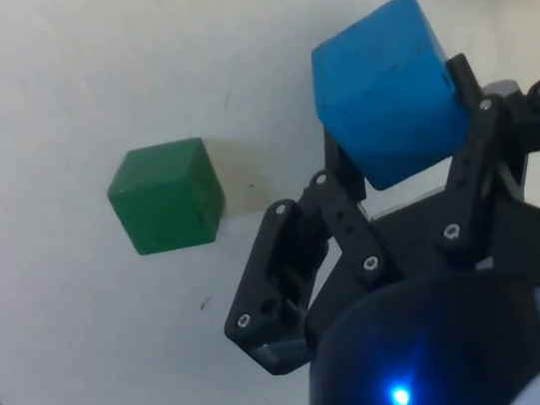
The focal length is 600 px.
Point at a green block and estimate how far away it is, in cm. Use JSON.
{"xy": [165, 190], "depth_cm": 34.9}
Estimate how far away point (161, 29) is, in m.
0.348
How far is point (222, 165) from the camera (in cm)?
39.7
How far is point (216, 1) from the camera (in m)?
0.338
